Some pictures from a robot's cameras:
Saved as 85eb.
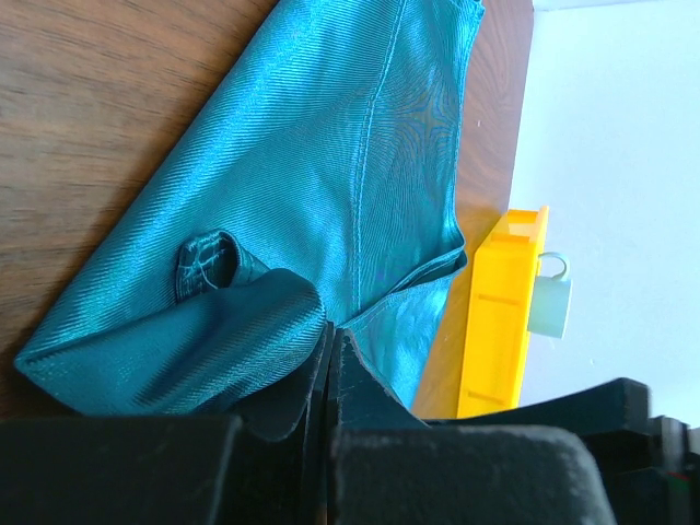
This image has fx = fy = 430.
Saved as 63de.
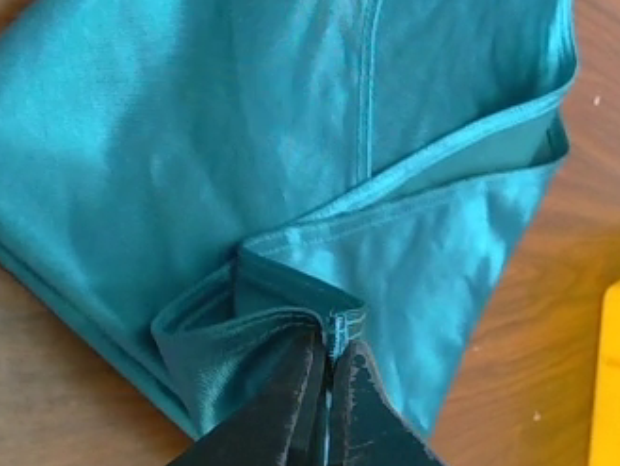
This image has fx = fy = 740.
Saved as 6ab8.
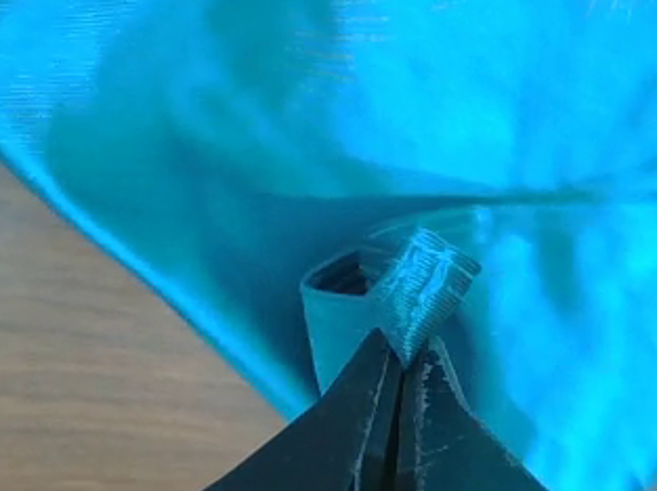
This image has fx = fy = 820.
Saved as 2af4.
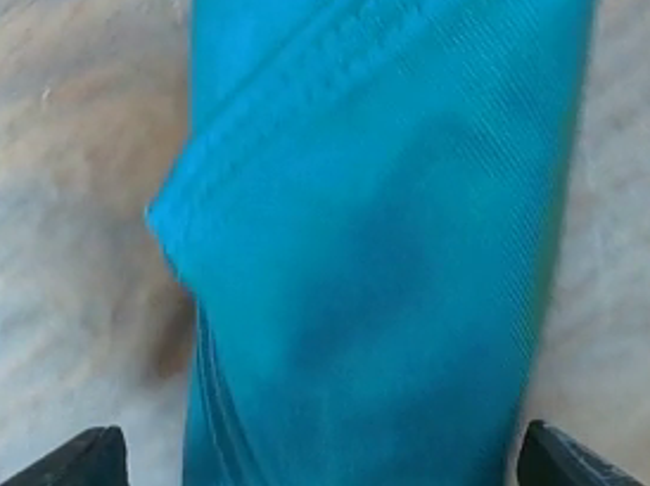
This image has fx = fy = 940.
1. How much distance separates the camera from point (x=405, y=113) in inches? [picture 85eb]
about 8 inches
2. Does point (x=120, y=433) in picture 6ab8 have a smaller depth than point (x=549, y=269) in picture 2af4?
nope
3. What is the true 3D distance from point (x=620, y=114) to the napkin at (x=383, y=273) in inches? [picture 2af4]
about 2 inches
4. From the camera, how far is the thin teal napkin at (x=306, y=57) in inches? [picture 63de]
about 9 inches
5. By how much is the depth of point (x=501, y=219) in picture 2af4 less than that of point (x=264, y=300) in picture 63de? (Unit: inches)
2 inches
